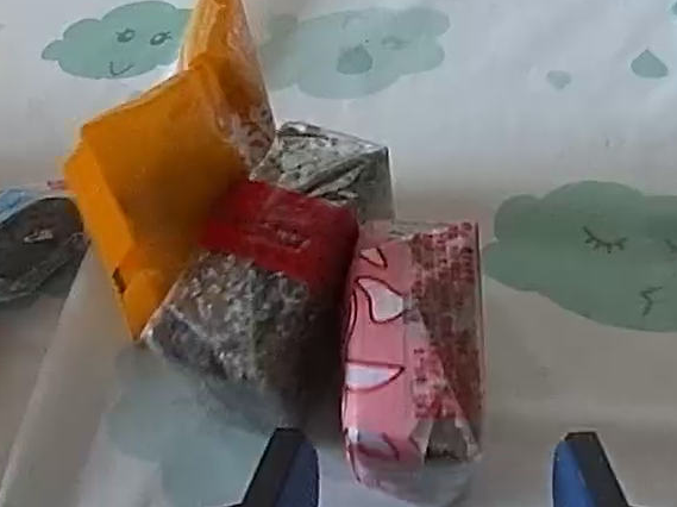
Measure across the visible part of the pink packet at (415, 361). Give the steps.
True size ≈ 2.5 cm
Endpoints: (342, 361), (484, 361)
Size in the image = 484 - 342 = 142 px
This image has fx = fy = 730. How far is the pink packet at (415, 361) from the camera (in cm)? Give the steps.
Distance from the camera = focal length × true size / size in the image = 730 × 2.5 / 142 = 12.9 cm
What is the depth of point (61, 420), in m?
0.153
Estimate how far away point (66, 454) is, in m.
0.149
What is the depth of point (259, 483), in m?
0.095
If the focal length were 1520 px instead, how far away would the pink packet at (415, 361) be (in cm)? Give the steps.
Distance from the camera = focal length × true size / size in the image = 1520 × 2.5 / 142 = 26.8 cm
